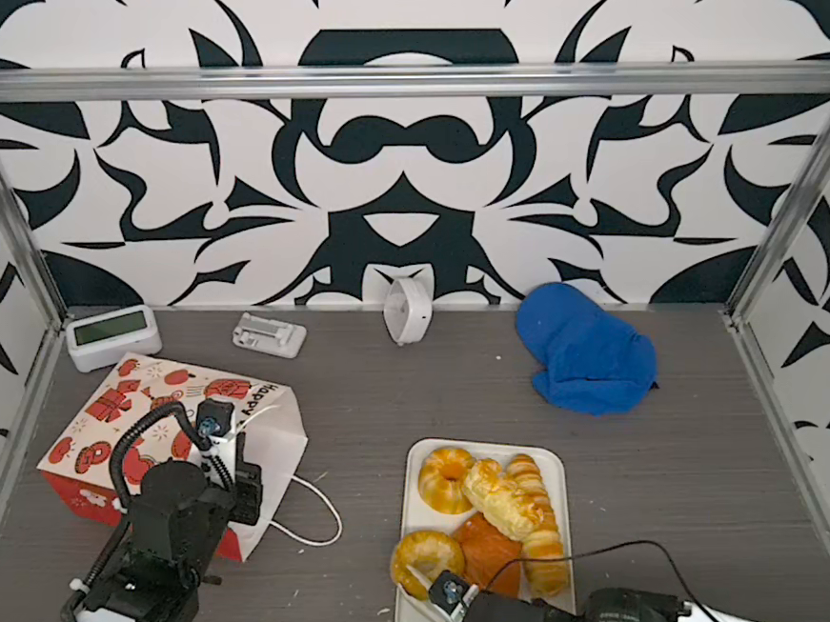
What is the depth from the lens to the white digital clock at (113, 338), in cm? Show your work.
True size: about 14.1 cm
Opposite edges: (67, 349), (159, 326)
Size in pixels = sqrt((159 - 67)^2 + (349 - 326)^2) = 95 px
Focal length: about 720 px
Depth = focal length * true size / size in pixels = 720 * 14.1 / 95 = 106.9 cm
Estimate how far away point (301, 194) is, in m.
1.118
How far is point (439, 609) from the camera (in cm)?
67.8
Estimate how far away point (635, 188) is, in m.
1.106
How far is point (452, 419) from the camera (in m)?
1.092
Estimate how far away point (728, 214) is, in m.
1.135
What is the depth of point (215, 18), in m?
0.895
